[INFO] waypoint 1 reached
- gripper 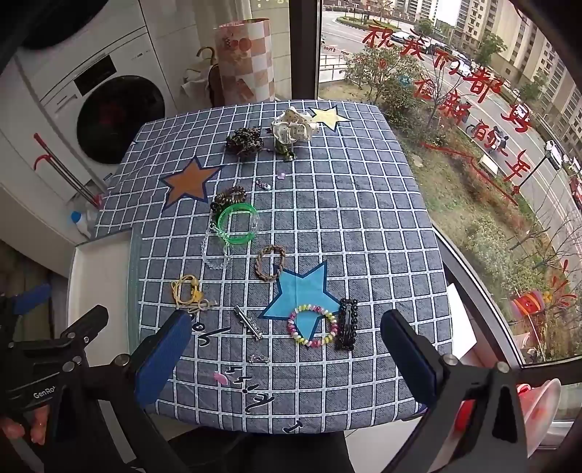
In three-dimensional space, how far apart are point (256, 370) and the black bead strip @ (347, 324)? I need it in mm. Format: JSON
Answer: {"answer_mm": 153}
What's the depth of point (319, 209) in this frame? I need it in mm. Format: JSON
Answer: {"answer_mm": 404}
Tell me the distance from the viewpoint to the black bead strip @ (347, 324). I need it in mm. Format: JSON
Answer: {"answer_mm": 316}
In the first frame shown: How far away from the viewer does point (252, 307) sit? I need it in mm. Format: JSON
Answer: {"answer_mm": 337}
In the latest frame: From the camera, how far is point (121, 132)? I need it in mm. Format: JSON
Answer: {"answer_mm": 809}
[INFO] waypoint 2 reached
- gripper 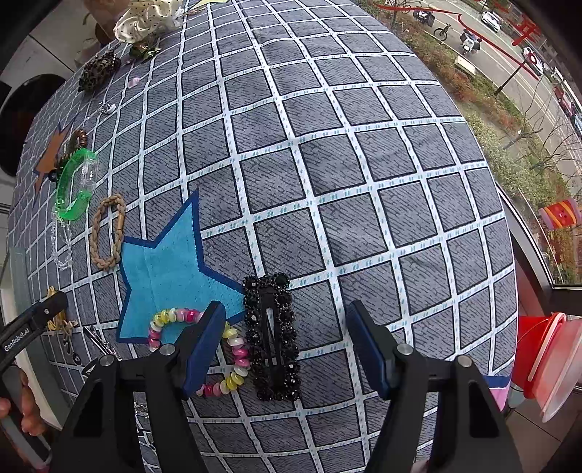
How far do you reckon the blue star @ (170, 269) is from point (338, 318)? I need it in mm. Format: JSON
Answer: {"answer_mm": 112}
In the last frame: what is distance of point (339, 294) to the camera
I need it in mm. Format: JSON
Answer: {"answer_mm": 126}
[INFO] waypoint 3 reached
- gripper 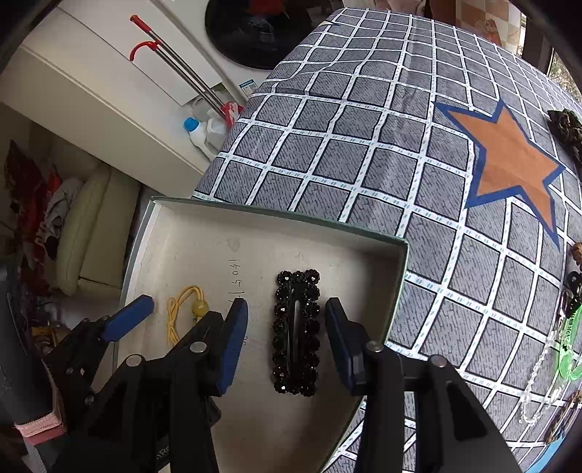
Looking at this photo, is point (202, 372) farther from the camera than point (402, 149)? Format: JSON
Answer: {"answer": false}
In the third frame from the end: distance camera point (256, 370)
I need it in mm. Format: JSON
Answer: {"answer_mm": 297}
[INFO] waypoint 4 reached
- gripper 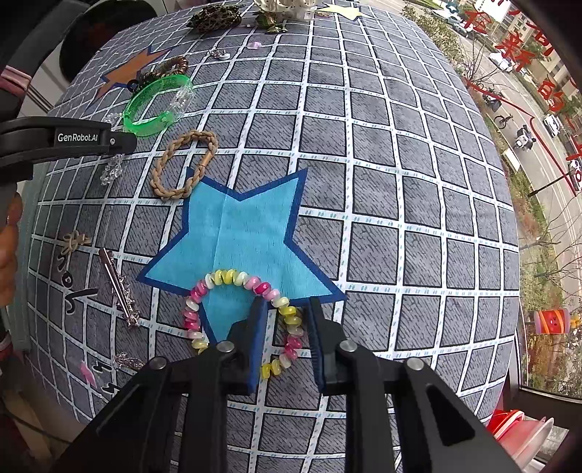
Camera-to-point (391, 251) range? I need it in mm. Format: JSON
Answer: {"answer_mm": 135}
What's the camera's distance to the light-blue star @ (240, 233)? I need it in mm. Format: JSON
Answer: {"answer_mm": 139}
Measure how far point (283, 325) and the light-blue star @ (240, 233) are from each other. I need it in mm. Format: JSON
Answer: {"answer_mm": 63}
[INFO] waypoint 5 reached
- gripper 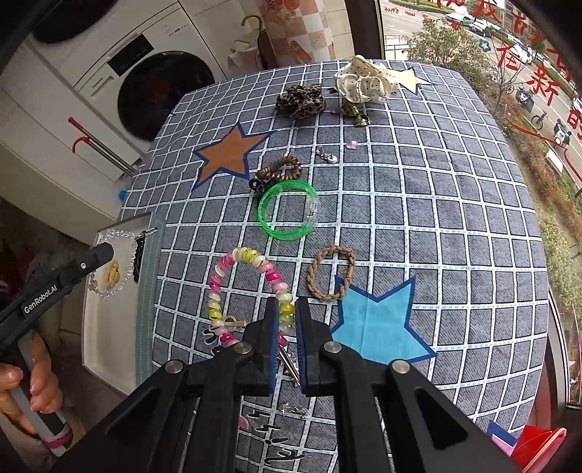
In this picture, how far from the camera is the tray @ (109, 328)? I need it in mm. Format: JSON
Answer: {"answer_mm": 303}
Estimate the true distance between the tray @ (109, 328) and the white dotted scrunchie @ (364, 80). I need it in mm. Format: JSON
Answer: {"answer_mm": 595}
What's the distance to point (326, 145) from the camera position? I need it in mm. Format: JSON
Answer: {"answer_mm": 294}
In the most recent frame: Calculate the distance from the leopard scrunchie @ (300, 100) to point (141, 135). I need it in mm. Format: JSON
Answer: {"answer_mm": 1024}
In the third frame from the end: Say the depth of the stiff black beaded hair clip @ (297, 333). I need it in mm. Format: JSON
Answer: {"answer_mm": 128}
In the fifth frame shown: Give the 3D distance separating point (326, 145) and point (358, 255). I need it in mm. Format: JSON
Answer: {"answer_mm": 167}
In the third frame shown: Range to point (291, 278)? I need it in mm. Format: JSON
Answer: {"answer_mm": 141}
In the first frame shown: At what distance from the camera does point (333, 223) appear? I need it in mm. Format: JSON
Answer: {"answer_mm": 391}
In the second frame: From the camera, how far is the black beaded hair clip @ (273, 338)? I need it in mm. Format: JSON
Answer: {"answer_mm": 121}
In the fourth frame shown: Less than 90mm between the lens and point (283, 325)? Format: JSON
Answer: {"answer": false}
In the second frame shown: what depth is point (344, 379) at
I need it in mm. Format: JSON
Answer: {"answer_mm": 119}
